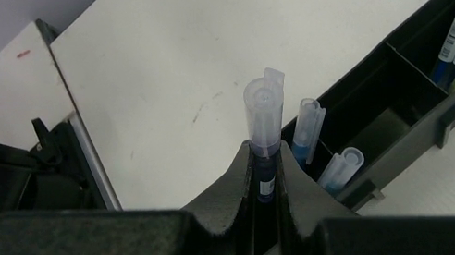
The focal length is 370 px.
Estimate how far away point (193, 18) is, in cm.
42.0
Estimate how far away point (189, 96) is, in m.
0.38
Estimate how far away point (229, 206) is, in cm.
8.4
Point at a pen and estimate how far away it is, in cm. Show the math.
Pixel: (311, 116)
Edges: (295, 130), (318, 136)
Size in the image = sqrt((318 - 295)**2 + (136 - 130)**2) = 24 px
Actual size ~ 1.4 cm
Distance from the camera = focal length * actual size / size in the image = 370 * 1.4 / 24 = 21.6 cm
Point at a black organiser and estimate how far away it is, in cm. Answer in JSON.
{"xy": [387, 110], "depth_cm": 28.9}
